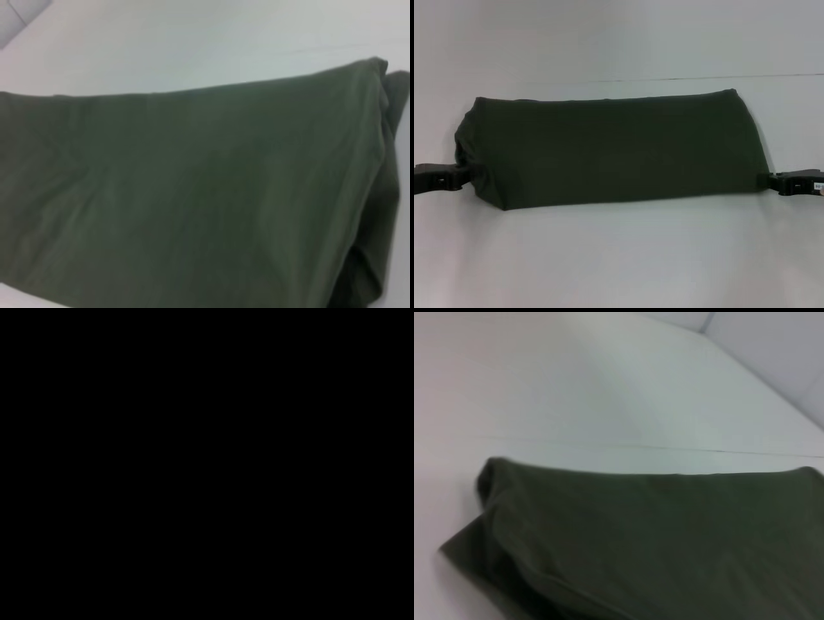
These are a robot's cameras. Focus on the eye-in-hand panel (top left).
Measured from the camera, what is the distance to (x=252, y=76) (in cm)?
39.8

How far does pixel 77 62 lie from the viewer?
2.050ft

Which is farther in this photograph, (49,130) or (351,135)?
(49,130)

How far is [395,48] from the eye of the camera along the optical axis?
33.9cm

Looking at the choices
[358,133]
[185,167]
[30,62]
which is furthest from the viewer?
[30,62]

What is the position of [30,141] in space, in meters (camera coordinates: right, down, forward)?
(-0.216, -0.016, 0.474)

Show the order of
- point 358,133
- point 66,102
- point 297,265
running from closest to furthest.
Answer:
point 297,265 < point 358,133 < point 66,102

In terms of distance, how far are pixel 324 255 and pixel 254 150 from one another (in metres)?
0.11

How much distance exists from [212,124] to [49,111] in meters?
0.26

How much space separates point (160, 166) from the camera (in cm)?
34.3

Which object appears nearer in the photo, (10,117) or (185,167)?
(185,167)

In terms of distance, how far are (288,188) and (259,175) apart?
0.094ft

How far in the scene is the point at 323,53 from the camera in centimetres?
37.6

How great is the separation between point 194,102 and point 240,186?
13.6cm

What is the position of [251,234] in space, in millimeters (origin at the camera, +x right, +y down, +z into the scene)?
(28, 52, 256)

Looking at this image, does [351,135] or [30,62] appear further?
[30,62]

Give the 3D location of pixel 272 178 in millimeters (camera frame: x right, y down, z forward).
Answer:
(46, 17, 279)

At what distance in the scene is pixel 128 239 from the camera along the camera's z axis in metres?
0.30

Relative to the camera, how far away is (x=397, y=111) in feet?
0.93

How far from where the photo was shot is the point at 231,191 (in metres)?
0.29

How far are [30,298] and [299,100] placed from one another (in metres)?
0.27

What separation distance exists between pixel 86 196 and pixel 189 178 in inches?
4.18

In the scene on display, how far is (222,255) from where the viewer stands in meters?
0.25
